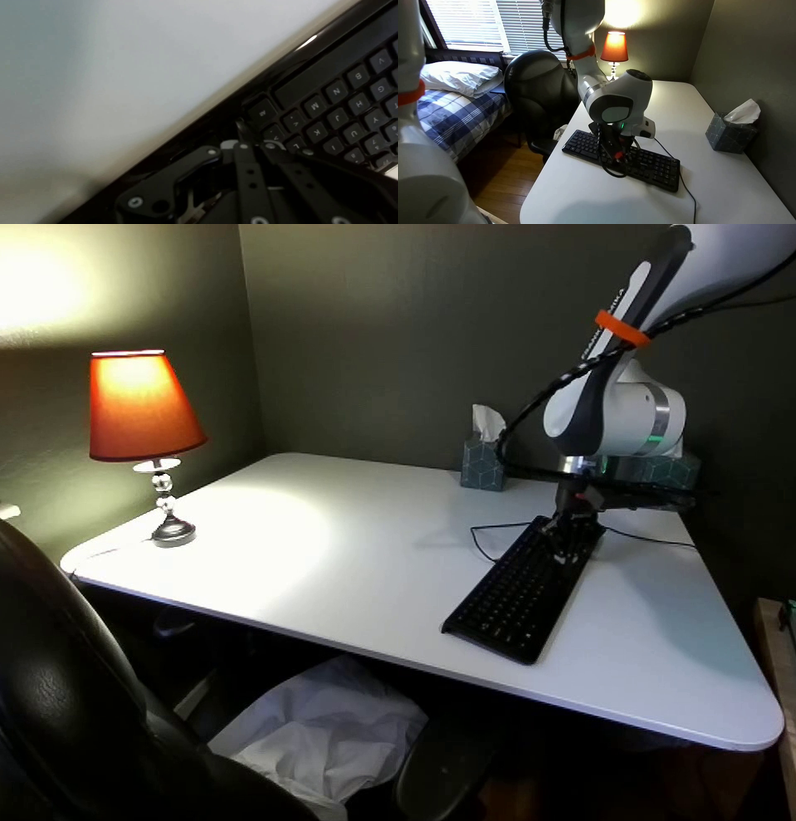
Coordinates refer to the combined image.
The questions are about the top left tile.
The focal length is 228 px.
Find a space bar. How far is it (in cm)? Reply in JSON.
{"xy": [336, 62], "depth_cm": 16.8}
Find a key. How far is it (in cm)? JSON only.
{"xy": [262, 112], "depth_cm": 17.4}
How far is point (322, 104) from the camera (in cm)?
17.4
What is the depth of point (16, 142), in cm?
17.3
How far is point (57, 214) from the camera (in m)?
0.195
